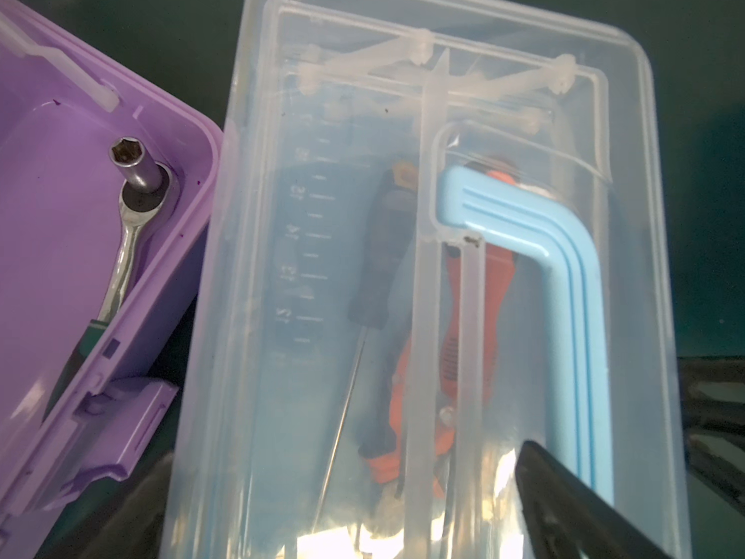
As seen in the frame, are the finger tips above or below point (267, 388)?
below
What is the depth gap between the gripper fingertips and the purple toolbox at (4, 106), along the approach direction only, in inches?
6.0 in
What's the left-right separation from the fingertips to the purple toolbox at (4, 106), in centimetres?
left by 20.1 cm
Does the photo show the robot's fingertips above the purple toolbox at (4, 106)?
no
